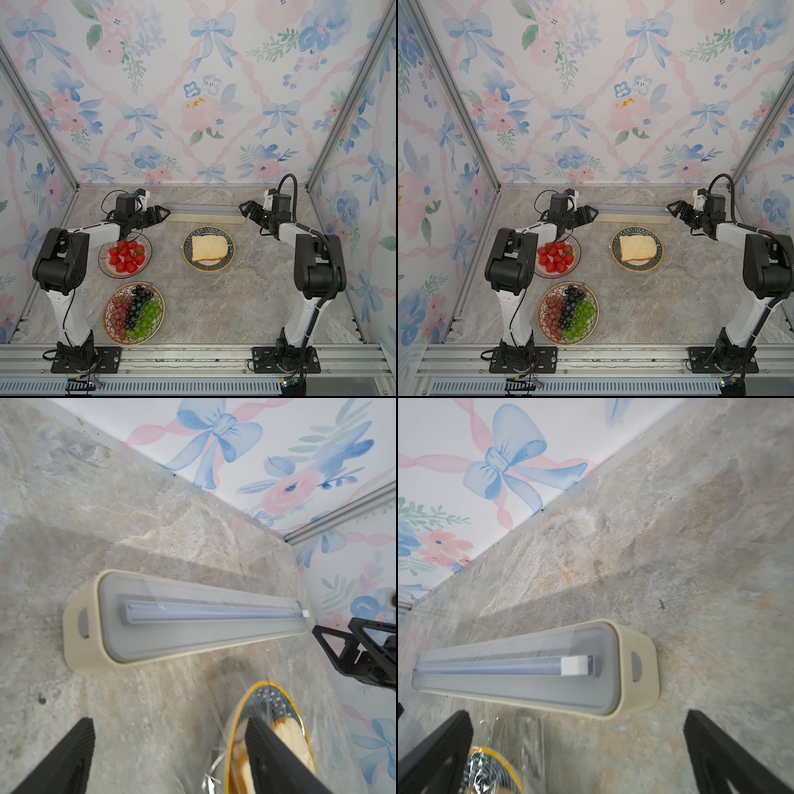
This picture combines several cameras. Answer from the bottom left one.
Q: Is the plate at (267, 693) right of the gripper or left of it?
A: Right
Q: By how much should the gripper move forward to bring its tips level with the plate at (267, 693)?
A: 5.1 inches
